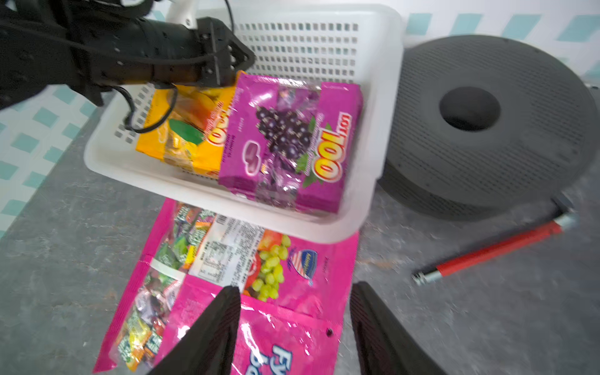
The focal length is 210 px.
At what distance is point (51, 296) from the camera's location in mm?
322

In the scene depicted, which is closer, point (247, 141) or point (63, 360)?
point (247, 141)

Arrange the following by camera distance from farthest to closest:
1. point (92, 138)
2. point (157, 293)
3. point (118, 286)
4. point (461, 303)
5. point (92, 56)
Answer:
1. point (118, 286)
2. point (92, 138)
3. point (157, 293)
4. point (461, 303)
5. point (92, 56)

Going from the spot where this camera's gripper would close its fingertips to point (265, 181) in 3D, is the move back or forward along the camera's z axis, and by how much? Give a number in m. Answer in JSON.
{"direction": "forward", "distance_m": 0.149}

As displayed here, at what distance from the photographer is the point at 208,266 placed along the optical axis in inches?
9.61

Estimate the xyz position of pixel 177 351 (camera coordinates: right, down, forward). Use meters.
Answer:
(-0.035, 0.047, 0.062)

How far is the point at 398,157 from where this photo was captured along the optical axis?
0.220 meters

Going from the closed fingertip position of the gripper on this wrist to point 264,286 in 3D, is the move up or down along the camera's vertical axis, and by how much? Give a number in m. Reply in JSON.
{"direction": "down", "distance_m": 0.058}

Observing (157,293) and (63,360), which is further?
(63,360)

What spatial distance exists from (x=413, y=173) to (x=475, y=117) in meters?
0.110

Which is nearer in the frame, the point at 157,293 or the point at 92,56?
the point at 92,56

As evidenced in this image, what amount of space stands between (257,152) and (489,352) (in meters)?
0.300

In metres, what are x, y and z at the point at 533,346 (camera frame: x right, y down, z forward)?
(0.223, 0.143, 0.196)

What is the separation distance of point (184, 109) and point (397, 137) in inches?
10.88

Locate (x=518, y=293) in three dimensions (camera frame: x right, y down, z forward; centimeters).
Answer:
(22.6, 10.6, 21.2)

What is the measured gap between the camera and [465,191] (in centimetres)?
19.5

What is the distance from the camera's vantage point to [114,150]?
28.5 cm

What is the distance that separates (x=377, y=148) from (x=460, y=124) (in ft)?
0.467

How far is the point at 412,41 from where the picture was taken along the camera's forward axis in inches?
13.57

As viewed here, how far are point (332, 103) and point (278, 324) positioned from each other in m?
0.231

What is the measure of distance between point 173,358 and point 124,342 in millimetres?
259

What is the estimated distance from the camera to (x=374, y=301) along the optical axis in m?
0.082

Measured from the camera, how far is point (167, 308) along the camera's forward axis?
0.759ft

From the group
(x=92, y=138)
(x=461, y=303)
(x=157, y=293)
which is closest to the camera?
(x=461, y=303)

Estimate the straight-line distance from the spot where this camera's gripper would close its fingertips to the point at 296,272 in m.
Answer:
0.152

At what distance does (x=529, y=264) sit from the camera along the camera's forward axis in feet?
0.717

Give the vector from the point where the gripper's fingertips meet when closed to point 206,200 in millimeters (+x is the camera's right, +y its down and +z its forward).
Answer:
(-87, -34, 110)
